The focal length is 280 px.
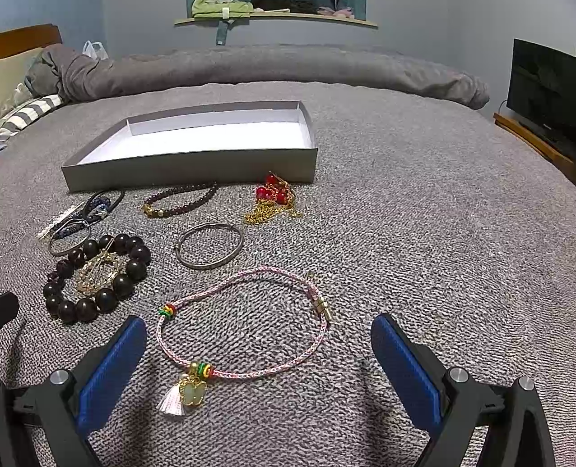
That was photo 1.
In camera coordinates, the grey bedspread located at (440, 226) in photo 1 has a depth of twenty-one centimetres.
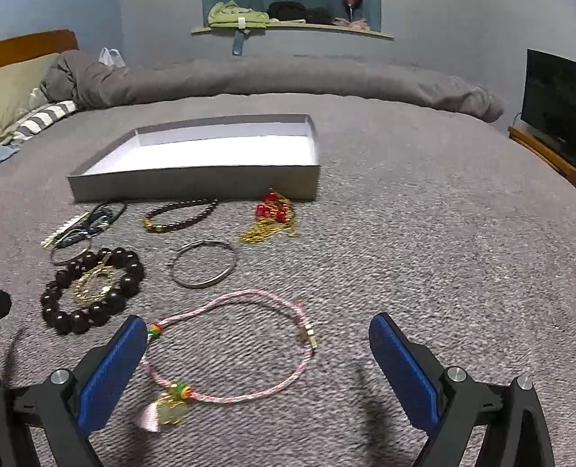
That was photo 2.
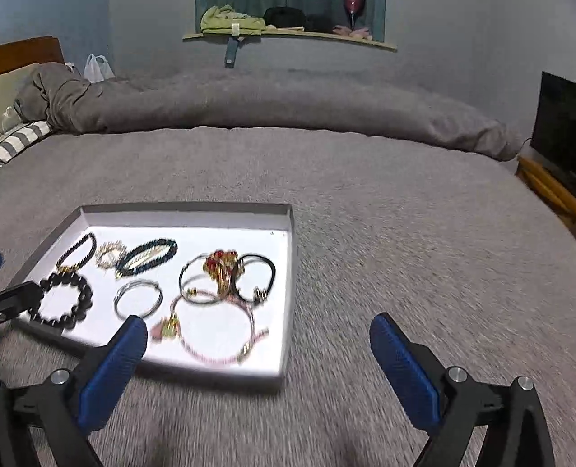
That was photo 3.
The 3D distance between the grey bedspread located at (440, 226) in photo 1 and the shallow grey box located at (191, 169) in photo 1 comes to twenty-three centimetres.
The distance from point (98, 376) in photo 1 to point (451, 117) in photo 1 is seventy-five centimetres.
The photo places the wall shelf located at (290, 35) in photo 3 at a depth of one hundred sixty-seven centimetres.
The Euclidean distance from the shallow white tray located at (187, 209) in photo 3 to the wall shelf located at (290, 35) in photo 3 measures one hundred ninety-nine centimetres.
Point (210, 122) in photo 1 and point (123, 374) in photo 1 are forty centimetres apart.
